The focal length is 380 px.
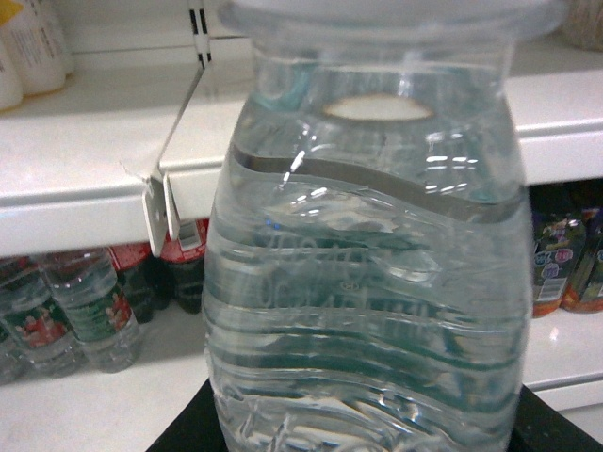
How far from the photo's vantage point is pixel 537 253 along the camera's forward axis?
42.4cm

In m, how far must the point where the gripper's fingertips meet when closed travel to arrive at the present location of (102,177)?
0.17

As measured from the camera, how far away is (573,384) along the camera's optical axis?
41.8 cm

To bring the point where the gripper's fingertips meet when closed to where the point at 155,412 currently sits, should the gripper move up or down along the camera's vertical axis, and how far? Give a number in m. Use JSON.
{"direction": "down", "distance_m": 0.173}

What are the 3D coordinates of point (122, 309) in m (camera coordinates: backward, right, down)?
(-0.420, -0.210, 0.085)

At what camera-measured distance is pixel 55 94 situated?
37.6 centimetres

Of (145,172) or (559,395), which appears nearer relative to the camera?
(145,172)

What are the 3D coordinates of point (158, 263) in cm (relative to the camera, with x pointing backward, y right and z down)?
(-48.3, -19.4, 3.7)

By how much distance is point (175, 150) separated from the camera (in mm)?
222

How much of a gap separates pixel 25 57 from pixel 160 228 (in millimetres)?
294

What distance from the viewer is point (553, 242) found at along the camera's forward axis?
413mm

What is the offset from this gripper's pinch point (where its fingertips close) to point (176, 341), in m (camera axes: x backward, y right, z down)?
(-0.382, -0.180, 0.116)

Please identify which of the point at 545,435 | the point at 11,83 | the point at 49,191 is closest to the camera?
the point at 545,435

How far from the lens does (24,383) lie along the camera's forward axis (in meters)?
0.44

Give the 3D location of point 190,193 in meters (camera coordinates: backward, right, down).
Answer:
(-0.209, -0.066, -0.023)

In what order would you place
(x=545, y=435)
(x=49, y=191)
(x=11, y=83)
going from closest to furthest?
(x=545, y=435), (x=49, y=191), (x=11, y=83)

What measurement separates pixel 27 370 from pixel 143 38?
43.5 centimetres

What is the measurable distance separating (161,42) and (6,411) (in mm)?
468

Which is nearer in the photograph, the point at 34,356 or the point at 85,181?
the point at 85,181

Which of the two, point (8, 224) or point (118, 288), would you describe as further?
point (118, 288)

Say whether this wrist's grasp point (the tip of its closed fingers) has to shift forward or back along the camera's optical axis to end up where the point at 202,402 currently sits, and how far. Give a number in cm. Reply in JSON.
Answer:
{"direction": "back", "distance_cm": 3.3}

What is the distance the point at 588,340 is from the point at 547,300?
0.216ft

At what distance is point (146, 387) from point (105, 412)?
0.05m

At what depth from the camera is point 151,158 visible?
0.742 feet

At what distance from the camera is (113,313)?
1.329ft

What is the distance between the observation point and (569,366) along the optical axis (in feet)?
1.41

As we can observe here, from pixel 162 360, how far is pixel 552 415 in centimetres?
47.2
